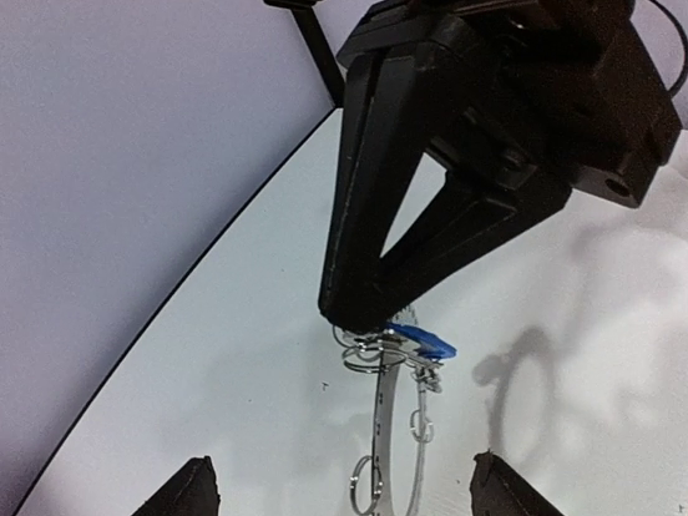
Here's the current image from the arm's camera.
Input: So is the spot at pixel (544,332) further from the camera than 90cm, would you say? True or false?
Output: false
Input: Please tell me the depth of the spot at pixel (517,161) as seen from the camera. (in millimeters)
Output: That's 108mm.
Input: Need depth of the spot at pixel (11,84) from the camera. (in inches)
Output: Roughly 15.5in.
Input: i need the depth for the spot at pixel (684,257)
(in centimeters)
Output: 35.3cm from the camera.
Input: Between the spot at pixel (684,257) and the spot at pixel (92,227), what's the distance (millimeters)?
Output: 742mm or so.
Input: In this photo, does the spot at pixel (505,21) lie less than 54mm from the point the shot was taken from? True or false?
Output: false
